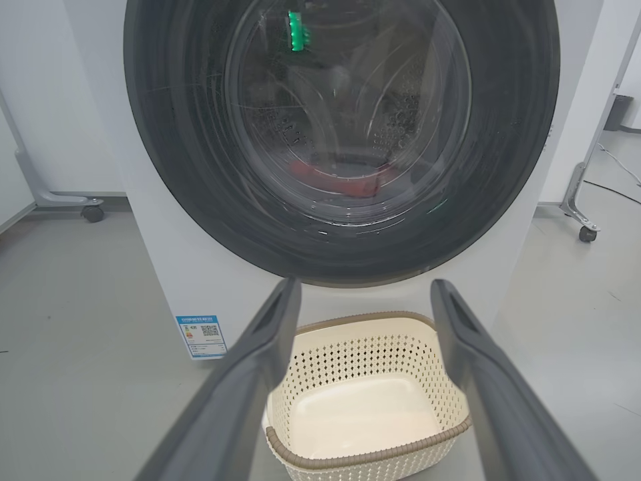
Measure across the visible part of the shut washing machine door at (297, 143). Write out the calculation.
Actual size: about 45.6 cm
Edges: (143, 143), (544, 143)
Apparent size = 544 - 143 = 401 px
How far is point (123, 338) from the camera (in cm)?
62.7
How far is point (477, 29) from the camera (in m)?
0.339
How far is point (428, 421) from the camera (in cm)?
51.3
